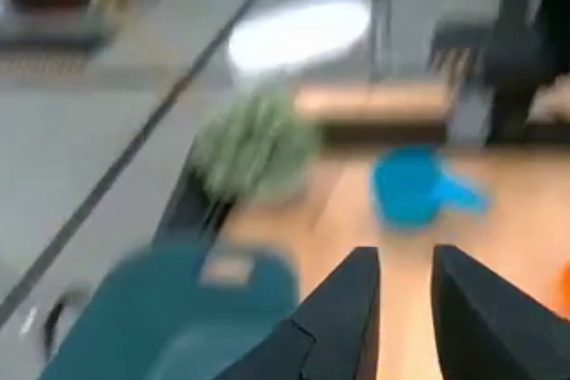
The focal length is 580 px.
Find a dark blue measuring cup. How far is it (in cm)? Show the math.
Location: (418, 187)
Opposite edges: (417, 147), (435, 218)
Apparent span = sqrt((435 - 417)^2 + (218 - 147)^2) = 73 px
Actual span ≈ 9.3 cm
Depth = focal length * actual span / apparent span = 580 * 9.3 / 73 = 73.9 cm
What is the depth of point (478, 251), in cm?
65.0
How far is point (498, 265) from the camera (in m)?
0.63
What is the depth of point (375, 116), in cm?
85.9
